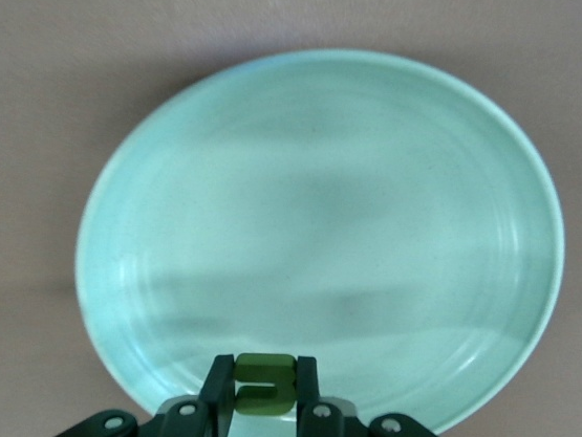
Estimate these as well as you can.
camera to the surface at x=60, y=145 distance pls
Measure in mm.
roughly 165 mm
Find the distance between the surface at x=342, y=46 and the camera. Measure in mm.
roughly 153 mm
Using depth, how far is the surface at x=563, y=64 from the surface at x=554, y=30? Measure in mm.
roughly 13 mm
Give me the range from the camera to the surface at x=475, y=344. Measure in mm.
roughly 191 mm
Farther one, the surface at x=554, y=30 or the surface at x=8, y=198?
the surface at x=8, y=198
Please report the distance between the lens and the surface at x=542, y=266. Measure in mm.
roughly 166 mm
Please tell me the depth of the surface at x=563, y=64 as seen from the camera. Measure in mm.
roughly 156 mm
